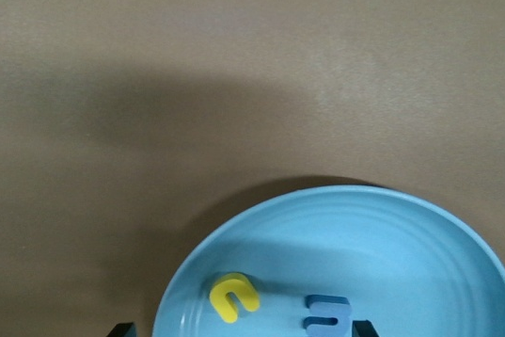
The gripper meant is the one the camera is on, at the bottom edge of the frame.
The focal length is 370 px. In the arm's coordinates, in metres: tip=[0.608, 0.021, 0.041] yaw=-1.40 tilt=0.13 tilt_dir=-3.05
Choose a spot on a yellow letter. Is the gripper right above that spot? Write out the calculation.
Yellow letter: at (233, 296)
Spot straight below the gripper: (249, 289)
Error right in the picture ≈ -0.009 m
Error up in the picture ≈ -0.008 m
Picture right, in the arm's axes = (cos(yaw), sin(yaw)) = (cos(-1.40), sin(-1.40)) = (0.170, -0.985)
Picture up, in the arm's axes = (-sin(yaw), cos(yaw)) = (0.985, 0.170)
Move = error right × picture right + error up × picture up = -0.009 × (0.170, -0.985) + (-0.008) × (0.985, 0.170) = (-0.009, 0.008) m
New position = tip + move = (0.608, 0.021) + (-0.009, 0.008) = (0.599, 0.029) m
Distance to move = √((-0.009)² + 0.008²) = 0.012 m
Lined up (within 0.02 m)? 0.012 < 0.02, so yes
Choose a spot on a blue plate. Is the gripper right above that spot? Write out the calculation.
Blue plate: at (455, 248)
Spot straight below the gripper: (249, 289)
Error right in the picture ≈ 0.109 m
Error up in the picture ≈ 0.023 m
Picture right, in the arm's axes = (cos(yaw), sin(yaw)) = (cos(-1.40), sin(-1.40)) = (0.170, -0.985)
Picture up, in the arm's axes = (-sin(yaw), cos(yaw)) = (0.985, 0.170)
Move = error right × picture right + error up × picture up = 0.109 × (0.170, -0.985) + 0.023 × (0.985, 0.170) = (0.041, -0.103) m
New position = tip + move = (0.608, 0.021) + (0.041, -0.103) = (0.649, -0.082) m
Distance to move = √(0.041² + (-0.103)²) = 0.111 m
Lined up (within 0.02 m)? 0.111 ≥ 0.02, so no
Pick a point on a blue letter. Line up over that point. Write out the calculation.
Blue letter: at (327, 325)
Spot straight below the gripper: (249, 289)
Error right in the picture ≈ 0.043 m
Error up in the picture ≈ -0.025 m
Picture right, in the arm's axes = (cos(yaw), sin(yaw)) = (cos(-1.40), sin(-1.40)) = (0.170, -0.985)
Picture up, in the arm's axes = (-sin(yaw), cos(yaw)) = (0.985, 0.170)
Move = error right × picture right + error up × picture up = 0.043 × (0.170, -0.985) + (-0.025) × (0.985, 0.170) = (-0.017, -0.047) m
New position = tip + move = (0.608, 0.021) + (-0.017, -0.047) = (0.591, -0.026) m
Distance to move = √((-0.017)² + (-0.047)²) = 0.050 m
Lined up already (within 0.02 m)? 0.050 ≥ 0.02, so no
